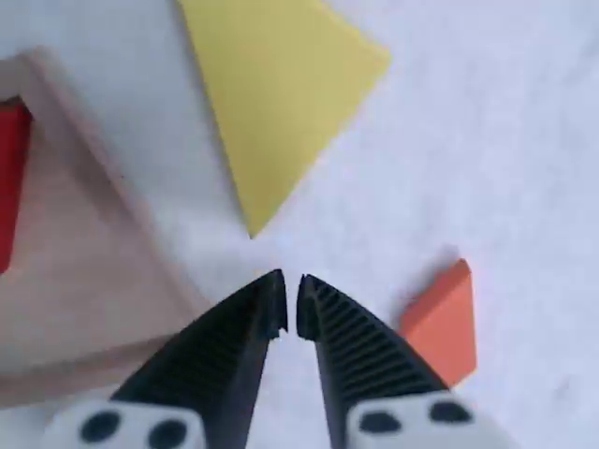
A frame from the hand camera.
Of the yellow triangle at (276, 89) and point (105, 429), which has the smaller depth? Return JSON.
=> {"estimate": "point (105, 429)"}
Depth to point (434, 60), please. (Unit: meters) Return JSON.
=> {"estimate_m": 0.12}
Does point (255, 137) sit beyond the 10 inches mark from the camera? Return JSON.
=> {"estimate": false}
